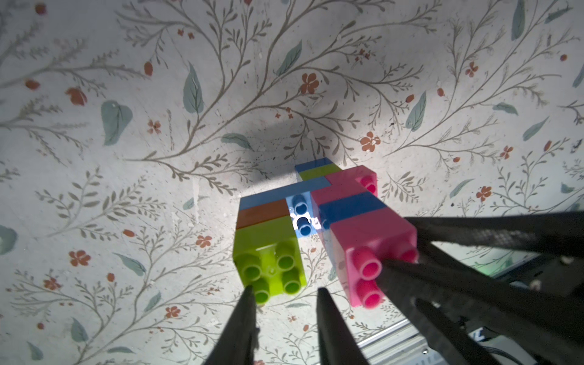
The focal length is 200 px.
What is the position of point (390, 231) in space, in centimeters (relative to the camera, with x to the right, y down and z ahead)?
(4.2, 1.9, 8.8)

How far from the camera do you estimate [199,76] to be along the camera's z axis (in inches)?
5.97

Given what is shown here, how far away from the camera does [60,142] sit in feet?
0.49

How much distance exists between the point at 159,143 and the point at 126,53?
5.9cm

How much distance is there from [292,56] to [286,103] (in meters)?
0.03

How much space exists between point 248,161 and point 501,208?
0.31m

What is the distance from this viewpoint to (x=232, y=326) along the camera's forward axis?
0.229 feet

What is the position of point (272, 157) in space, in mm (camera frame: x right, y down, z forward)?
(-17, -21, 181)

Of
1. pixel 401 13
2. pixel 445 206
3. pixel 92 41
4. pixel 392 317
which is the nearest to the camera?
pixel 92 41

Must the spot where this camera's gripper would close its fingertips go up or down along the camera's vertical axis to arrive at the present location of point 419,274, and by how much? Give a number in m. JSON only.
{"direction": "up", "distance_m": 0.019}

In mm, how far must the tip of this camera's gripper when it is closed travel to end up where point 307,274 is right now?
144

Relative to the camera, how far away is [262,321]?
0.791 ft

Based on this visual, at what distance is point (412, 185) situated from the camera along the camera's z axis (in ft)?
0.71

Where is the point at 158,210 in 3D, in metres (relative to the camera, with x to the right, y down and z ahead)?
(-0.116, 0.022, 0.178)

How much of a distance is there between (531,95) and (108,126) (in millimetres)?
386

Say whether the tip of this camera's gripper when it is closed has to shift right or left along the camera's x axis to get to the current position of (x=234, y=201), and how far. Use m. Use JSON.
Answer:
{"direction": "left", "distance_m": 0.054}

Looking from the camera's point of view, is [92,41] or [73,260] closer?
[92,41]

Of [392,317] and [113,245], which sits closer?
[113,245]

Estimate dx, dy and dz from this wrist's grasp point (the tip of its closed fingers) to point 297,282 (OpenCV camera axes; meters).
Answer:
(0.003, -0.004, 0.007)

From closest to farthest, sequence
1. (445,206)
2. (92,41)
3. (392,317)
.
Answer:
(92,41) → (445,206) → (392,317)

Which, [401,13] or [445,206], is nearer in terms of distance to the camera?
[401,13]

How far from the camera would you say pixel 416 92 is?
0.18 m

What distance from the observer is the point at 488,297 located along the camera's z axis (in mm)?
60

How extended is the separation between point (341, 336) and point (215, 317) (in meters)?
0.21

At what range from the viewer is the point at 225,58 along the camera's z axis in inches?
5.95

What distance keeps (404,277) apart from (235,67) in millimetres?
162

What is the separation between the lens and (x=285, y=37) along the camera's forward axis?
153 mm
